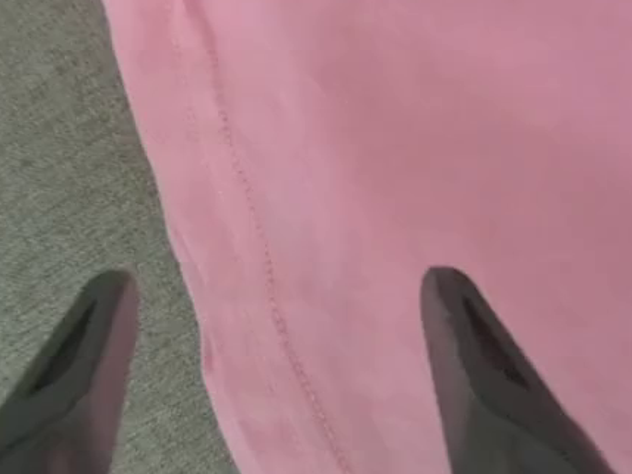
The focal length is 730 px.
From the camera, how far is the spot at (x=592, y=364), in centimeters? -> 15.0 centimeters
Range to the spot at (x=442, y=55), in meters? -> 0.153 meters
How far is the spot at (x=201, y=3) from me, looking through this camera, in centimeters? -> 15.8 centimeters
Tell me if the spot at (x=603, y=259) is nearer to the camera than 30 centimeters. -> yes
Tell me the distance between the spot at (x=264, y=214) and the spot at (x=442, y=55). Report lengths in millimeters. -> 51 millimeters
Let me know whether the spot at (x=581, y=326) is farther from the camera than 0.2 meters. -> no
